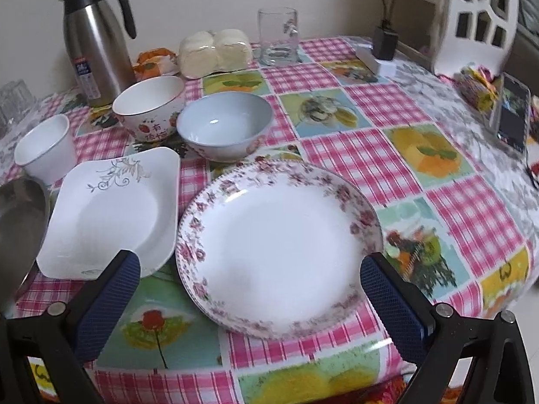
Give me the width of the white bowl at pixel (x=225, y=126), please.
10.9 cm
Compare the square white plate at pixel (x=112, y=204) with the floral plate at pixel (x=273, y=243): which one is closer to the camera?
The floral plate
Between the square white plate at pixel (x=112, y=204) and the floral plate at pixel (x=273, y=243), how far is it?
19.1 cm
